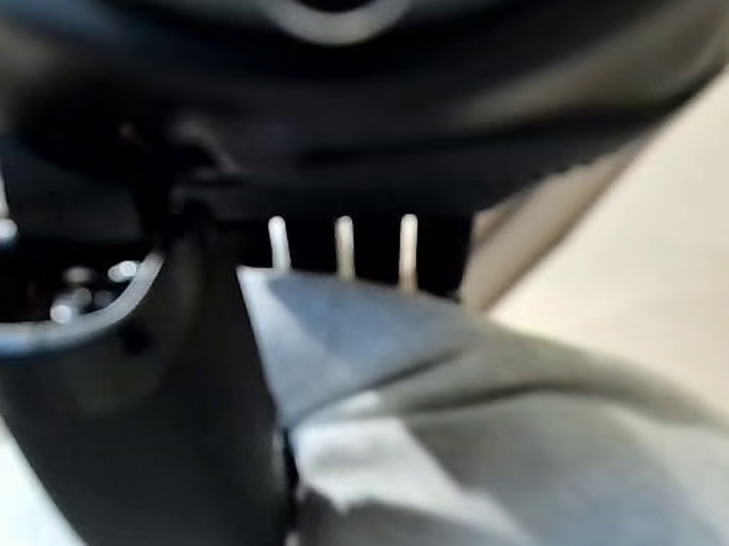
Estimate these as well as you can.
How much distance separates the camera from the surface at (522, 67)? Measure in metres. 0.047 metres, roughly.
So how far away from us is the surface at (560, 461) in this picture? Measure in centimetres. 9.4 centimetres.
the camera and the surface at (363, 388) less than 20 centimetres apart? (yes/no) Yes.
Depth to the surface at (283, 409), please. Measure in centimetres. 10.1 centimetres or so.
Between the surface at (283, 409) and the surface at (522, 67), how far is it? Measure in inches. About 3.3 inches, straight-line.
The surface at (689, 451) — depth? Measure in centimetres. 9.6 centimetres, roughly.
